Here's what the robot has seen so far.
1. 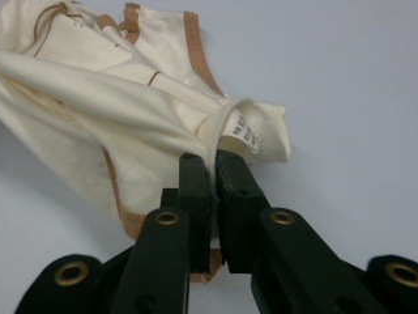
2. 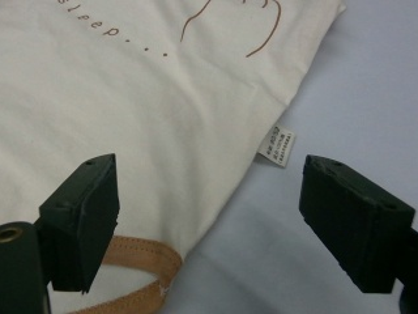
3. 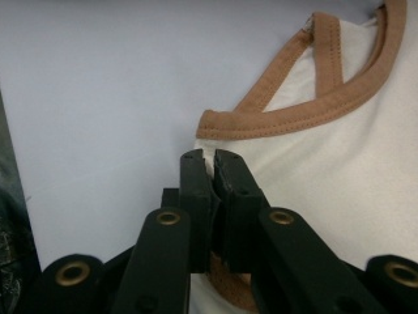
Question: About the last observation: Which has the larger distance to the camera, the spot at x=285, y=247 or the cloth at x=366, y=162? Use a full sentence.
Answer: Between the cloth at x=366, y=162 and the spot at x=285, y=247, the one that lies farther from the camera is the cloth at x=366, y=162.

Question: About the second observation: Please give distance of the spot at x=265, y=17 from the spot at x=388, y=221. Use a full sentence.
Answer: The distance of the spot at x=265, y=17 from the spot at x=388, y=221 is about 15.6cm.

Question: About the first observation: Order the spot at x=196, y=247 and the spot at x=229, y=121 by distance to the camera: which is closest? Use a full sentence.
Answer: Checking the spot at x=196, y=247 against the spot at x=229, y=121, the one with less depth is the spot at x=196, y=247.

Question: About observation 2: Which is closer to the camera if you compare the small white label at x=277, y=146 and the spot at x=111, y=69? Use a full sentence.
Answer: Of the small white label at x=277, y=146 and the spot at x=111, y=69, the camera is closer to the small white label at x=277, y=146.

